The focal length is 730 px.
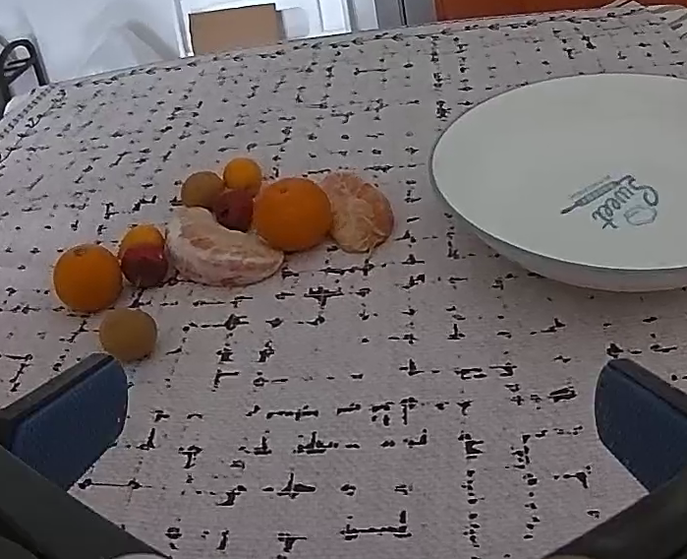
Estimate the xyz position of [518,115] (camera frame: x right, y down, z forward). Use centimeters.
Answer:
(10.6, -9.8, 42.8)

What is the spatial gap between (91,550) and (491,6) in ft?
2.820

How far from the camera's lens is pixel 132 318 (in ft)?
1.143

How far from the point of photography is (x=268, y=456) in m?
0.289

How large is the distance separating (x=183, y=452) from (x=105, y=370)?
0.602ft

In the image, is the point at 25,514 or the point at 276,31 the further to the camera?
the point at 276,31

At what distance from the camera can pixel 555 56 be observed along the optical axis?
552 millimetres

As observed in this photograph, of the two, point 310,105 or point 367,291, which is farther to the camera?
point 310,105

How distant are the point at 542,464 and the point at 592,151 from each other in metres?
0.225

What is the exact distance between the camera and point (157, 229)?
0.419 meters

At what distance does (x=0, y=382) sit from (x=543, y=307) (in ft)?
0.892

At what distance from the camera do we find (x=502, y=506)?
252 millimetres

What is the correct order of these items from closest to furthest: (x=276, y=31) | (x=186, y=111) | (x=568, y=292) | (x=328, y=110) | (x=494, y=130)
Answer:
1. (x=568, y=292)
2. (x=494, y=130)
3. (x=328, y=110)
4. (x=186, y=111)
5. (x=276, y=31)

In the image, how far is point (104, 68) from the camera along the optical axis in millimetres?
1747

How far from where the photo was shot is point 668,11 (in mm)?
607

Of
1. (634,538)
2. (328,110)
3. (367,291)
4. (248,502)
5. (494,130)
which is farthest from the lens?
(328,110)

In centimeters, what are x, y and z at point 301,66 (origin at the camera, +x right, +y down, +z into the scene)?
(-3.8, -18.7, 63.0)

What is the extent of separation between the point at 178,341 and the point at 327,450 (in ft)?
0.355

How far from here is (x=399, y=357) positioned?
32.2 cm

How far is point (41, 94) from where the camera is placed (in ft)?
2.331

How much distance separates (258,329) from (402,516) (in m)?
0.132

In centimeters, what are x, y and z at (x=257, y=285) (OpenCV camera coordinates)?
(-4.5, 0.4, 38.3)

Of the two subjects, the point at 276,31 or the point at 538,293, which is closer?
the point at 538,293
